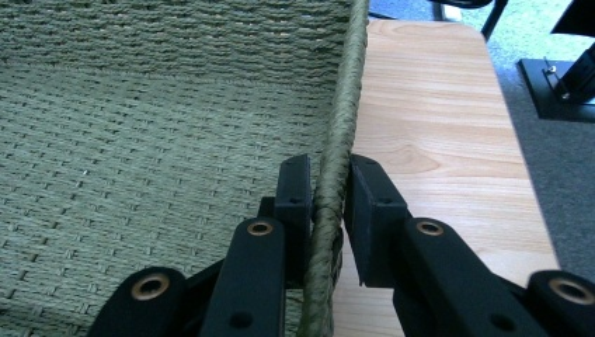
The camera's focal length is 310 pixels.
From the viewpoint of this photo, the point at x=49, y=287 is 18.4 centimetres away.
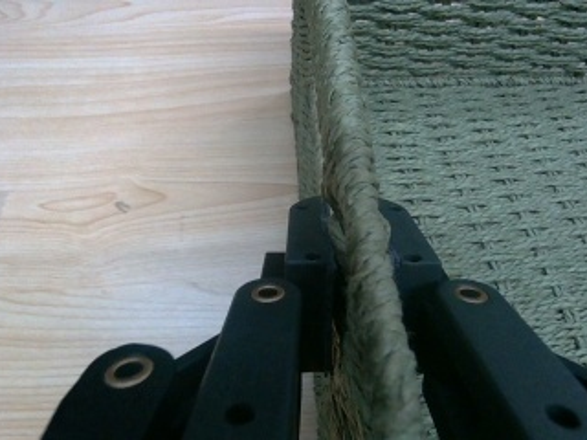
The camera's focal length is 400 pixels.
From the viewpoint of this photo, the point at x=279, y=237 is 19.3 centimetres away.
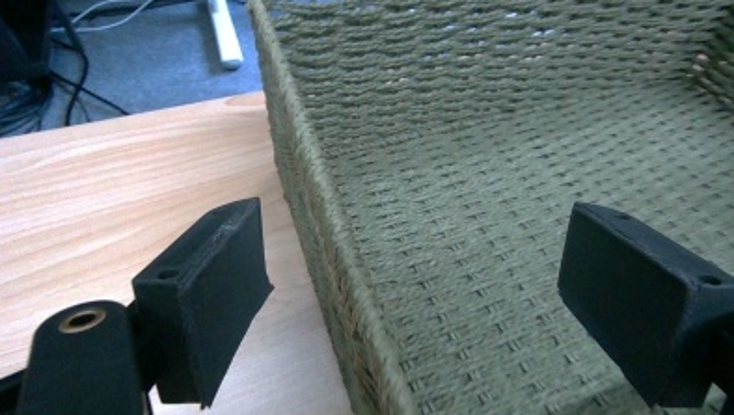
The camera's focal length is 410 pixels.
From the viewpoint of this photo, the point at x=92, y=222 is 25.1 centimetres away.
